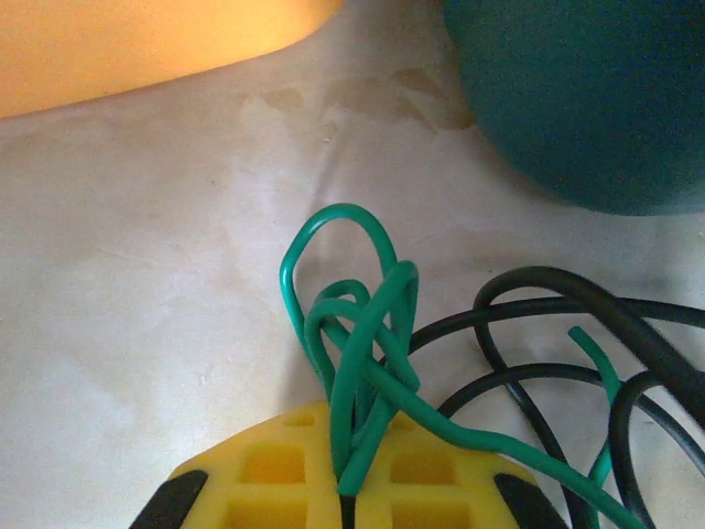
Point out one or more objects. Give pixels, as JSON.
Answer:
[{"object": "looped green cable", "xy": [355, 320]}]

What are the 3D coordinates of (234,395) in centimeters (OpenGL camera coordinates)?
(-2.4, -2.8, -9.5)

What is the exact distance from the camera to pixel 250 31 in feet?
0.322

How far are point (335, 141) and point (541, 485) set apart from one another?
94mm

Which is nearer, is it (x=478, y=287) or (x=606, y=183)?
(x=606, y=183)

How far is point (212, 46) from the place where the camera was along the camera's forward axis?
0.099m

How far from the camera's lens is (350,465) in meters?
0.063

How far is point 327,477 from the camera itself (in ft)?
0.208

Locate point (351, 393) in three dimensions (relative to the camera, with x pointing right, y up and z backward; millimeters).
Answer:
(1, -18, -64)

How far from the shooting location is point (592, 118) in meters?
0.072

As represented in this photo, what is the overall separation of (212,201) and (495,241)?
71 millimetres

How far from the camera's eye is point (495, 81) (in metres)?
0.089

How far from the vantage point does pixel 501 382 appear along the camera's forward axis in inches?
3.88

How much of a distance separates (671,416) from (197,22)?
139 millimetres

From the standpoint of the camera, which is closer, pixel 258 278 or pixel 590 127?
pixel 590 127

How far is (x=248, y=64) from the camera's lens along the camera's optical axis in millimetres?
115

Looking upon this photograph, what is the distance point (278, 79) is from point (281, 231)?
43 mm
